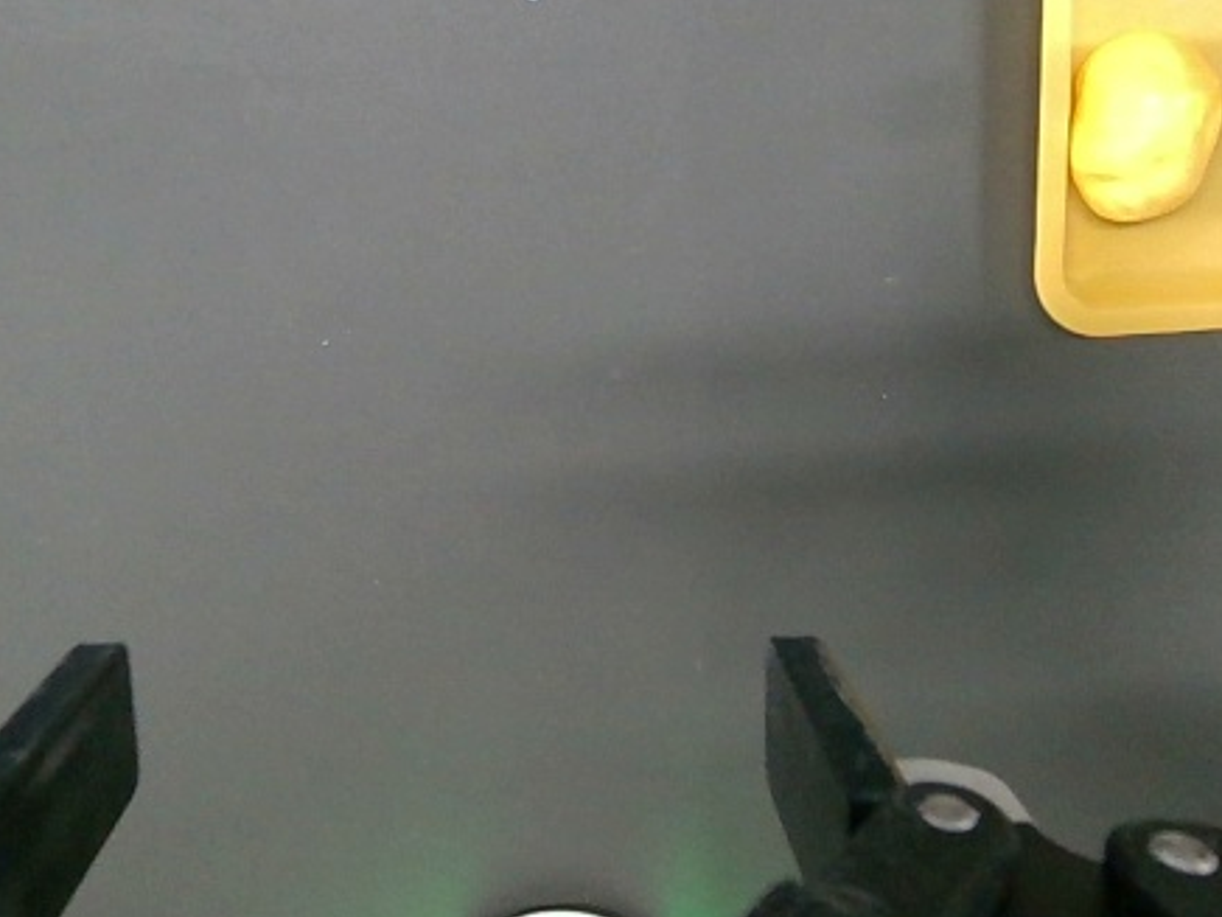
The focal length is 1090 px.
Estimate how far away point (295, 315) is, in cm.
59.4
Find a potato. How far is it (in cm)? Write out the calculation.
Location: (1144, 91)
Edge pixels: (1146, 32), (1146, 217)
Apparent size = 217 - 32 = 185 px
Real size ~ 8.9 cm
Depth = focal length * real size / apparent size = 1090 * 8.9 / 185 = 52.4 cm
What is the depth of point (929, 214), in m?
0.575
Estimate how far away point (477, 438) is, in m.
0.607
